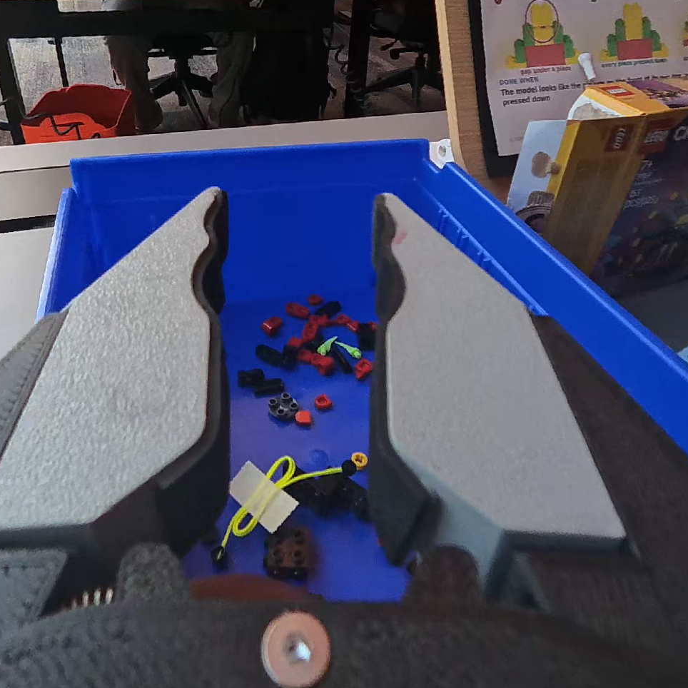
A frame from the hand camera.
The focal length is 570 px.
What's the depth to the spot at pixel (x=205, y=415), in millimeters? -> It's roughly 78 mm from the lens.
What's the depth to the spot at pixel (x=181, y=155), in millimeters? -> It's roughly 305 mm from the lens.
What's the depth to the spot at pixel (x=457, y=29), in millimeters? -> It's roughly 351 mm from the lens.
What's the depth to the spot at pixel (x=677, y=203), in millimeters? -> It's roughly 367 mm from the lens.
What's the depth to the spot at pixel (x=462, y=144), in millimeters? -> It's roughly 371 mm from the lens.
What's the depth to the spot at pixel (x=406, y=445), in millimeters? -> It's roughly 76 mm from the lens.
